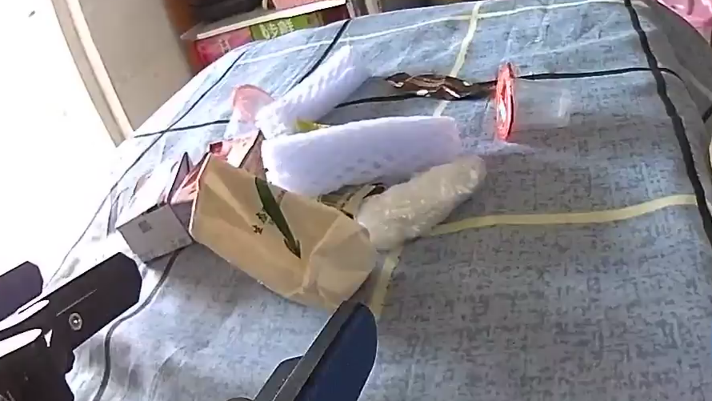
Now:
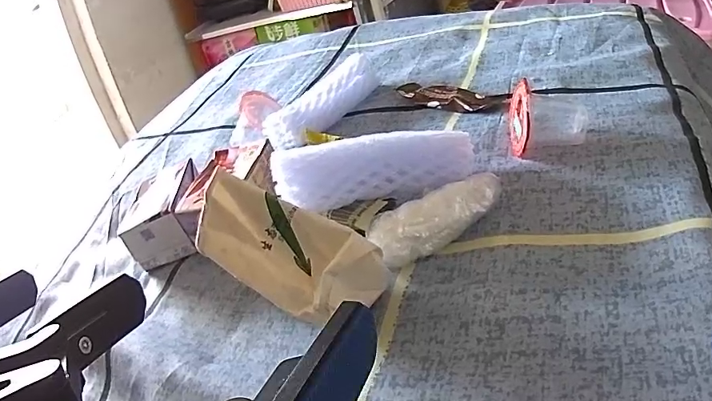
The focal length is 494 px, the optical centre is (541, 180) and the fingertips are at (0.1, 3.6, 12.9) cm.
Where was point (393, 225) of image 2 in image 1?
[380, 207]
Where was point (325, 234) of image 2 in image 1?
[313, 215]
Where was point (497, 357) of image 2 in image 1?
[480, 332]
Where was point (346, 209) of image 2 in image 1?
[335, 194]
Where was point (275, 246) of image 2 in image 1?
[266, 229]
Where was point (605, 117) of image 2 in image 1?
[589, 100]
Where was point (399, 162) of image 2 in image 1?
[387, 147]
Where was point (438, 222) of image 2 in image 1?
[424, 204]
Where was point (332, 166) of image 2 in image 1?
[321, 152]
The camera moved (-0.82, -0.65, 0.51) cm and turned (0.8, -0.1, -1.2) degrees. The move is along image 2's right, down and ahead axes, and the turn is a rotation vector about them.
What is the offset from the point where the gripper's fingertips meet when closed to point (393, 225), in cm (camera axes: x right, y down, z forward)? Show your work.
Same point in image 1: (380, 207)
Lens distortion: small
Corrected for the turn = (380, 207) rotated by (-0.8, 0.1, 1.2) degrees = (380, 211)
Shift in y = 211 - 225 = -14 px
Pixels from centre = 211 - 180 = 31 px
Depth = (focal length × move down - pixels from centre × move ahead) / shift = (494 × (-0.65) - 31 × 0.51) / (-14) = (-321.1 - 15.81) / (-14) = -336.91 / (-14) = 24.1 cm
Right of the camera ≈ -7.5 cm
Down from the camera ≈ 2.3 cm
Offset = (right, down, depth) - fingertips = (-7.5, 2.3, 24.1) - (0.1, 3.6, 12.9) = (-7.6, -1.3, 11.2) cm
Between the fingers? no
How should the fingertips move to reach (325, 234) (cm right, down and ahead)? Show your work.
Same point in image 1: (313, 215)
Lens distortion: noticeable, but triangulation still works here
Corrected for the turn = (313, 215) rotated by (-0.8, 0.1, 1.2) degrees = (313, 217)
Shift in y = 217 - 234 = -17 px
Pixels from centre = 217 - 180 = 37 px
Depth = (focal length × move down - pixels from centre × move ahead) / shift = (494 × (-0.65) - 37 × 0.51) / (-17) = (-321.1 - 18.87) / (-17) = -339.97 / (-17) = 20.0 cm
Right of the camera ≈ -9.5 cm
Down from the camera ≈ 2.3 cm
Offset = (right, down, depth) - fingertips = (-9.5, 2.3, 20.0) - (0.1, 3.6, 12.9) = (-9.6, -1.3, 7.1) cm
Between the fingers? no
